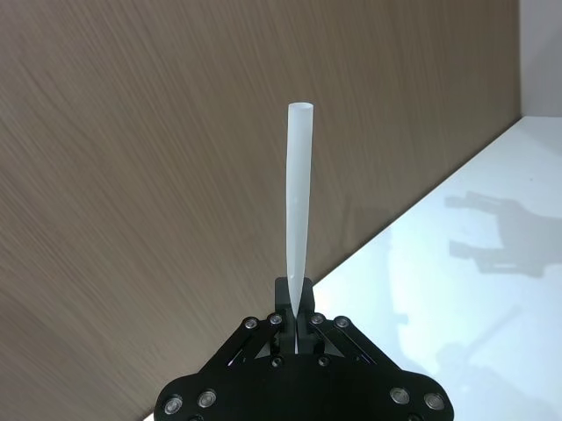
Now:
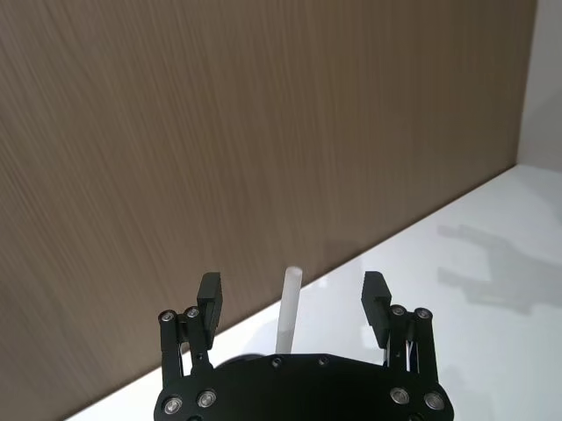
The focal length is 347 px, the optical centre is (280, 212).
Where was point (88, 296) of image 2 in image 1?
[123, 324]
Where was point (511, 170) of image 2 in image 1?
[518, 123]
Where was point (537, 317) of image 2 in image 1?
[551, 278]
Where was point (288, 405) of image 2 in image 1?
on the gripper
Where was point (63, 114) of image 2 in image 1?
[67, 170]
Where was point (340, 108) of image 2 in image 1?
[326, 103]
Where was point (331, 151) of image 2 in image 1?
[325, 146]
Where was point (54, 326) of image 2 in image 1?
[99, 355]
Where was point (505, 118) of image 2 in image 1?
[502, 73]
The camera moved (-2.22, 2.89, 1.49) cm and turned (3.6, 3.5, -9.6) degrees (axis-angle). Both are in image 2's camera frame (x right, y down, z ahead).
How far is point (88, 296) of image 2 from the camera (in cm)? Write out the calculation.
Match in image 1: (123, 324)
Lens distortion: small
Corrected for the turn = (123, 324) rotated by (-3.6, -3.5, 9.6) degrees = (74, 321)
Parallax in y = 321 - 296 = 25 px
Pixels from centre = 321 - 212 = 109 px
Depth = (focal length · move down - pixels from centre · move ahead) / parallax = (347 · 2.89 - 109 · 1.49) / 25 = (1002.83 - 162.41) / 25 = 840.42 / 25 = 33.6 cm
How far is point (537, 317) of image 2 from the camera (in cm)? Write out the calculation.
Match in image 1: (551, 278)
Lens distortion: small
Corrected for the turn = (551, 278) rotated by (-3.6, -3.5, 9.6) degrees = (507, 339)
Parallax in x = 507 - 537 = -30 px
Pixels from centre = 507 - 280 = 227 px
Depth = (focal length · move right - pixels from centre · move ahead) / parallax = (347 · (-2.22) - 227 · 1.49) / (-30) = (-770.34 - 338.23) / (-30) = -1108.57 / (-30) = 37.0 cm
